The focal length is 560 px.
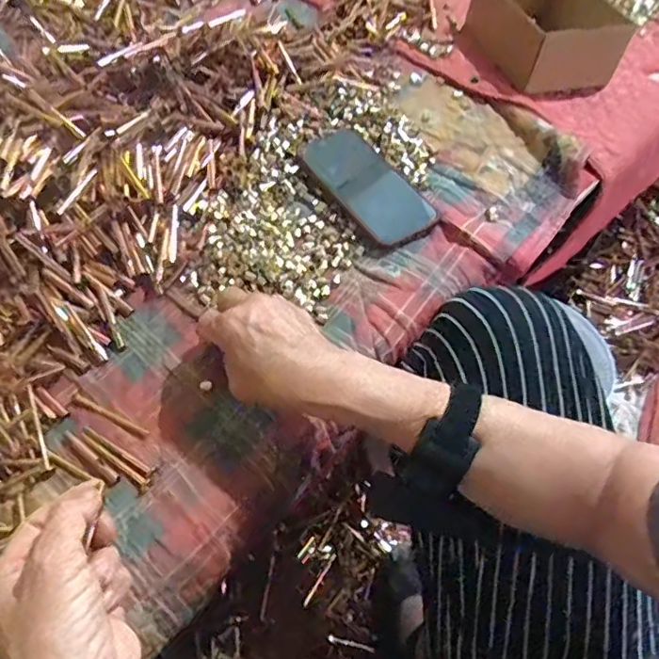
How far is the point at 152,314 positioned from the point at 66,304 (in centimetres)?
6.9

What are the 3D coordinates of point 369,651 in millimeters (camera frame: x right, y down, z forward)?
(43, 347, 605)

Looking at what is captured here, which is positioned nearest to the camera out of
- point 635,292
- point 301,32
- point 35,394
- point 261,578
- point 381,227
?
point 35,394

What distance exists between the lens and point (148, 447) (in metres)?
0.42

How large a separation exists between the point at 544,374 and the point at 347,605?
38.7 centimetres

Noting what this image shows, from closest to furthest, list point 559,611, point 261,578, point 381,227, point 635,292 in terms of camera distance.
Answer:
1. point 559,611
2. point 381,227
3. point 261,578
4. point 635,292

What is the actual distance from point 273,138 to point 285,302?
0.25 meters

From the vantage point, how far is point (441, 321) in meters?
0.45

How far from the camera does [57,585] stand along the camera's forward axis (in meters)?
0.27

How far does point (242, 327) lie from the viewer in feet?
1.27

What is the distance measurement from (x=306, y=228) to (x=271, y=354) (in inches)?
8.06

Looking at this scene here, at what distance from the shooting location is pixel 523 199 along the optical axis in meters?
0.58

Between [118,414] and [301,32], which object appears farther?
[301,32]

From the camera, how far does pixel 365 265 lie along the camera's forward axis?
0.53 m

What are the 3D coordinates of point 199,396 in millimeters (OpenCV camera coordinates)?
(-105, 54, 450)

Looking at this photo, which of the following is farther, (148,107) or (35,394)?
(148,107)

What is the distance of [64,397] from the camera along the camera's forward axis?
0.44 m

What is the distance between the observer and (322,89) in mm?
622

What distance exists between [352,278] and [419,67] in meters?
0.35

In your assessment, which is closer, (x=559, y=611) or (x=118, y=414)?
(x=559, y=611)

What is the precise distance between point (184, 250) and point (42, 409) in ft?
0.59

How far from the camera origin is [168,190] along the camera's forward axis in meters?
0.53

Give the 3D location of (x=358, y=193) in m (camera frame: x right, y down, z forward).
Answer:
(0.029, -0.136, 0.563)
